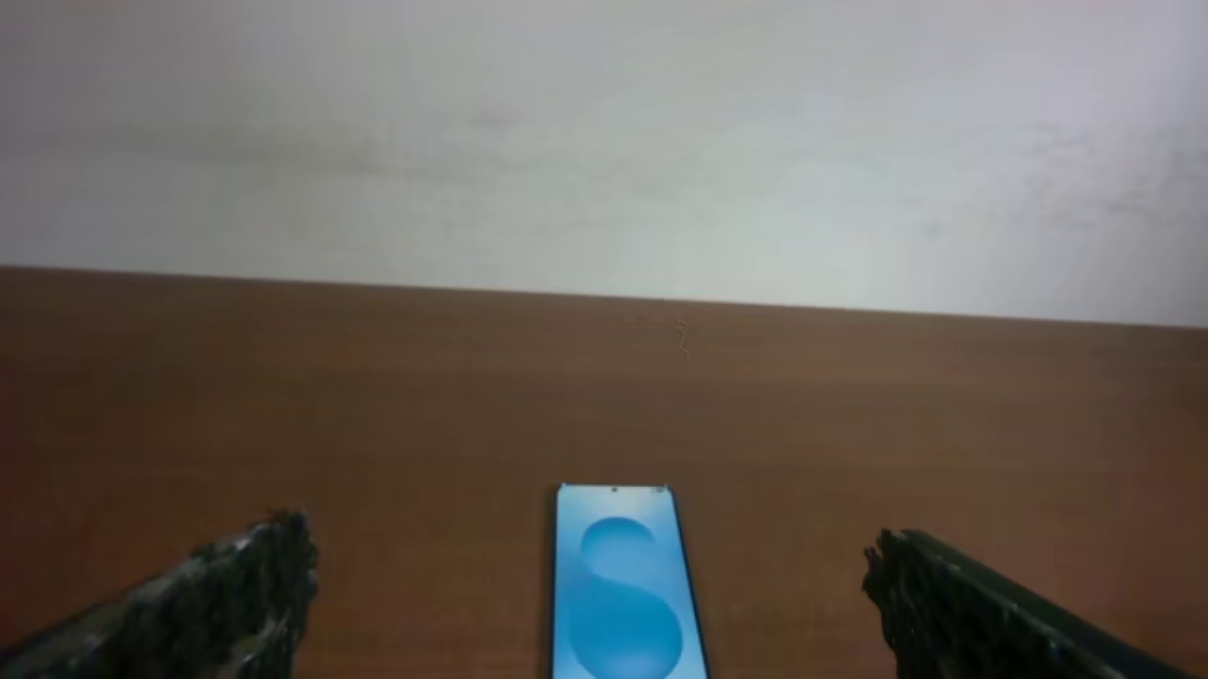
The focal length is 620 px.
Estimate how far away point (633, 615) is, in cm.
31.1
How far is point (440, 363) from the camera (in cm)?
51.0
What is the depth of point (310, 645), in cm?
29.2
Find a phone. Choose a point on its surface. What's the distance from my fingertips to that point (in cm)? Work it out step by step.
Where the fingertips would meet: at (598, 557), depth ~ 9.5 cm
Phone: at (627, 630), depth ~ 30.3 cm
Forward = object depth - fingertip depth = 30.3 - 9.5 = 20.8 cm
Right of the fingertips ~ 1.2 cm
Down from the fingertips ~ 11.0 cm
Distance = sqrt(forward**2 + right**2 + down**2) = sqrt(20.8**2 + 1.2**2 + 11.0**2) = 23.6 cm
